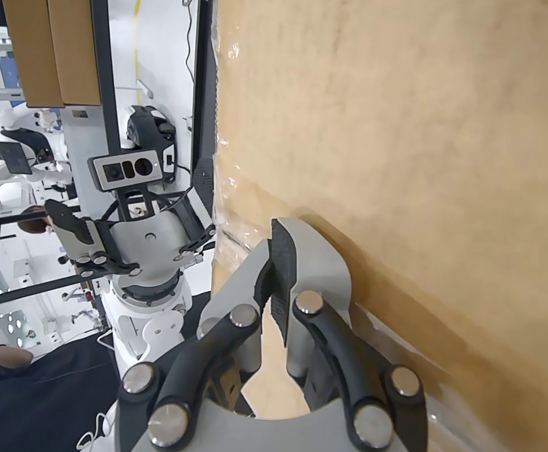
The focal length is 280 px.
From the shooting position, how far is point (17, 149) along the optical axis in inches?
60.87

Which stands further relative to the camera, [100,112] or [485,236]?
[100,112]

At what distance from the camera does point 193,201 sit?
23.8 cm

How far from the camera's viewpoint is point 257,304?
3.50 inches

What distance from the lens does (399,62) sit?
8.4 centimetres

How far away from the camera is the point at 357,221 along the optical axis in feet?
0.359

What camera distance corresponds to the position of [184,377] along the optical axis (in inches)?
2.56

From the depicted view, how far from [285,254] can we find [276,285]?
17 millimetres

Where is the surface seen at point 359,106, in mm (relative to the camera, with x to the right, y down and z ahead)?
(30, -42, 98)

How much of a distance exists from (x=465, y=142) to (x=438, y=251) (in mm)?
35

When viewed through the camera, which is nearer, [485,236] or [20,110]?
[485,236]

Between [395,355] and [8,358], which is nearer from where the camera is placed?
[395,355]

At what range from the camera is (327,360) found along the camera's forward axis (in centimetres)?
7.2

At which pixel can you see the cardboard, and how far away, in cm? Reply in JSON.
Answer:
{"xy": [438, 150], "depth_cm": 8.2}

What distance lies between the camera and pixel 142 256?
0.225m

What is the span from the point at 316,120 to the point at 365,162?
0.028m

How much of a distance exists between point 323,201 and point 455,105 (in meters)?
0.060

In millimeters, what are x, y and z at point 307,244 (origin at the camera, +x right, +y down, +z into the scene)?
(11, 8, 95)
